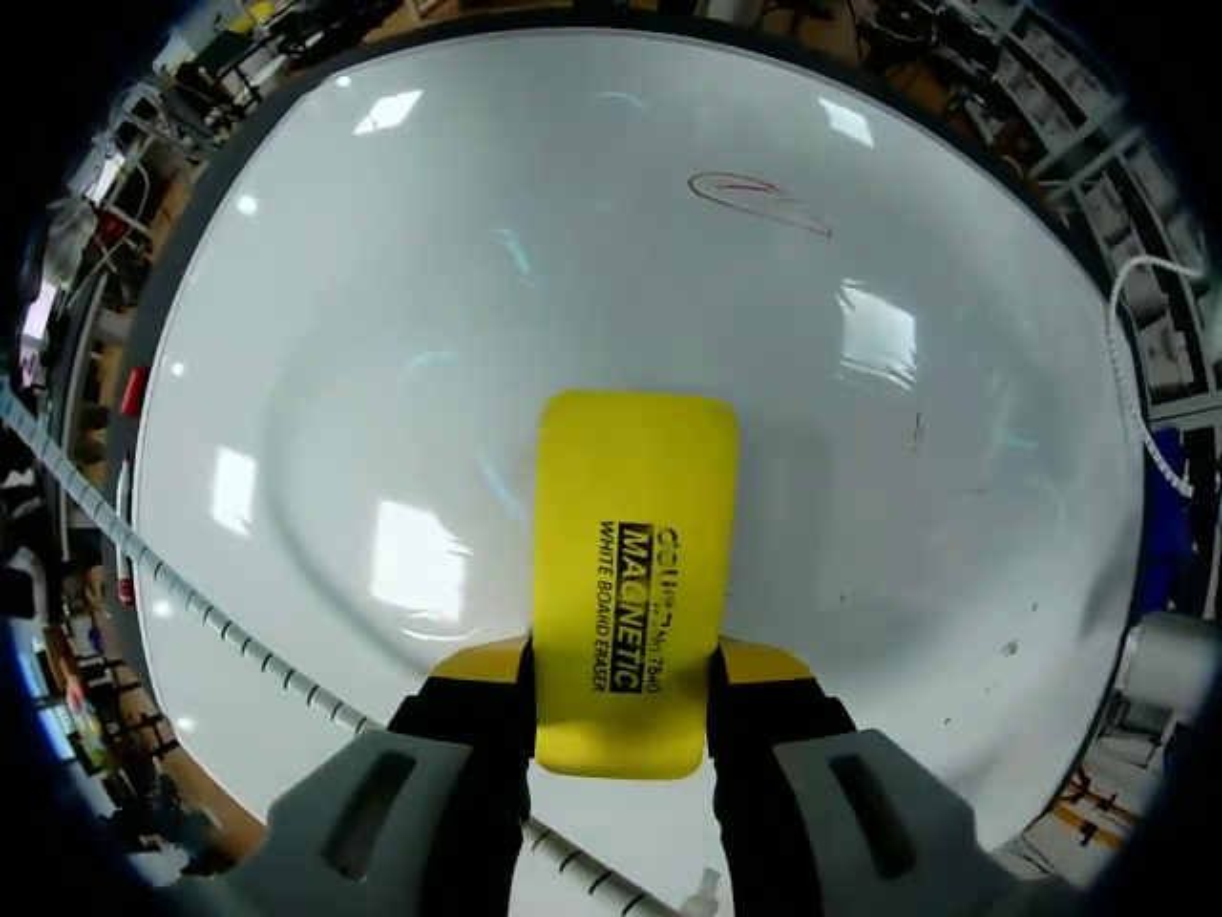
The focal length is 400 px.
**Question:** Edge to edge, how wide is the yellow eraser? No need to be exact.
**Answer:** approximately 4 centimetres

